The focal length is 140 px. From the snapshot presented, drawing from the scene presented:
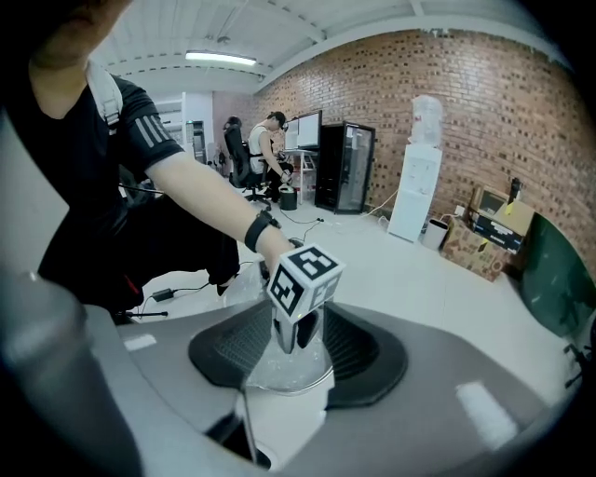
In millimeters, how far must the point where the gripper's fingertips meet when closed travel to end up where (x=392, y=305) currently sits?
748

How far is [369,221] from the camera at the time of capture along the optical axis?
60.11 inches

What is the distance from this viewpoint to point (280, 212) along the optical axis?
67.41 inches

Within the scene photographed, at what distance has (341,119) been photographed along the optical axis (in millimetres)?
1559

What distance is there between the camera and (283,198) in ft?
5.767

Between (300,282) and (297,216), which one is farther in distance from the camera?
(297,216)

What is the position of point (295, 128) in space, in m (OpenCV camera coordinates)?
(-0.039, -1.501, 1.724)

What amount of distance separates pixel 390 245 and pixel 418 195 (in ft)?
1.621

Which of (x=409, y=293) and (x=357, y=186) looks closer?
(x=409, y=293)

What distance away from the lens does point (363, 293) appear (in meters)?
0.674

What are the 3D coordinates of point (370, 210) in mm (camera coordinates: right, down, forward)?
(947, -312, 1726)

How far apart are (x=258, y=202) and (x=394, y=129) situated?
79.18 inches

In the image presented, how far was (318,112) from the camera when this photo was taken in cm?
134.0

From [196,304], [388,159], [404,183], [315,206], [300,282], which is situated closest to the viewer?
[300,282]

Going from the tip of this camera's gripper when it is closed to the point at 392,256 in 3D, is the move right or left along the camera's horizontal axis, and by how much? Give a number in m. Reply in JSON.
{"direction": "right", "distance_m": 0.716}

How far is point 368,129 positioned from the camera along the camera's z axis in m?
1.233

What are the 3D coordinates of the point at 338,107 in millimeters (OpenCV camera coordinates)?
(549, -1727, 1502)

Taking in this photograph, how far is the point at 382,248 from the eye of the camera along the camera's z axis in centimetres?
104.0

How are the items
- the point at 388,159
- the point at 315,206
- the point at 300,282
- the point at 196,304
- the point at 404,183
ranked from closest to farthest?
the point at 300,282, the point at 196,304, the point at 404,183, the point at 388,159, the point at 315,206

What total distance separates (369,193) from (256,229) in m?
1.848

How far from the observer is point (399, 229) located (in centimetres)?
117.3

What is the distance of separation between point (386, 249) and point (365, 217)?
0.681m

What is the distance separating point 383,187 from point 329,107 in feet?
4.538

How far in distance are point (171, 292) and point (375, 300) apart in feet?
3.565

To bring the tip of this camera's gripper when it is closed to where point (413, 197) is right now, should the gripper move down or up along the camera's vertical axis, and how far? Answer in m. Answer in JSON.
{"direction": "up", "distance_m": 0.358}

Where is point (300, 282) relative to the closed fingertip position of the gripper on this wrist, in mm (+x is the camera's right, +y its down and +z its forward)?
(9, 0, 40)

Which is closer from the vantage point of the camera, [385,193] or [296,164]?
[385,193]
